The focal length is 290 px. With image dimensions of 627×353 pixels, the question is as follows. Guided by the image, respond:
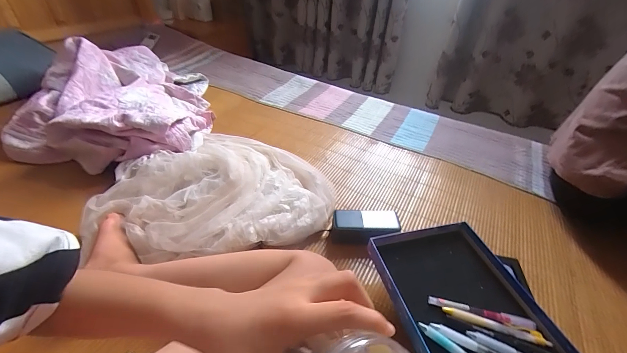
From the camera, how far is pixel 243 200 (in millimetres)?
584

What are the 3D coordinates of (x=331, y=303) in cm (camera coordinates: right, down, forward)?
(1.1, 7.8, 17.7)

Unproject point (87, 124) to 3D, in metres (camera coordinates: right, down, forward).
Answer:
(-0.521, -0.120, 0.660)

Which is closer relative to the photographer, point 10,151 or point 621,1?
point 10,151

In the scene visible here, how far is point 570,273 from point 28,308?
78.6 cm

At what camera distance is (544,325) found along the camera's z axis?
1.310ft

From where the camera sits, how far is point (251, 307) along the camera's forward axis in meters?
0.19

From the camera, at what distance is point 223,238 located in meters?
0.53

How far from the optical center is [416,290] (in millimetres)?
444

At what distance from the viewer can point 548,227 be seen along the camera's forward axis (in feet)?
2.11

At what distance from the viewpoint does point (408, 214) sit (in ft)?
2.15

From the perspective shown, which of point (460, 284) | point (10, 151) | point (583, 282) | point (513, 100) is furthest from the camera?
point (513, 100)

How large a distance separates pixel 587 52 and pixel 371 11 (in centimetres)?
92.2

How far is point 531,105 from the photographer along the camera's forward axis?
1.38 m

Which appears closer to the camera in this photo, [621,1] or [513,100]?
[621,1]

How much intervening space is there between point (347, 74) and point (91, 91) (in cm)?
145.8

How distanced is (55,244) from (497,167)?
947 mm

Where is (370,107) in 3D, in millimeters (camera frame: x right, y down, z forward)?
(216, -263, 1089)

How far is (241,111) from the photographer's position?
1.09m

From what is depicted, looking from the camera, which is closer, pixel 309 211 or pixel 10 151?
pixel 309 211

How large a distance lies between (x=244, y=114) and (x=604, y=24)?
1.43 m

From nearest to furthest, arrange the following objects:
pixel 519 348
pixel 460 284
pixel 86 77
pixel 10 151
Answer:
pixel 519 348
pixel 460 284
pixel 10 151
pixel 86 77

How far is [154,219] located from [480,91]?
5.031ft
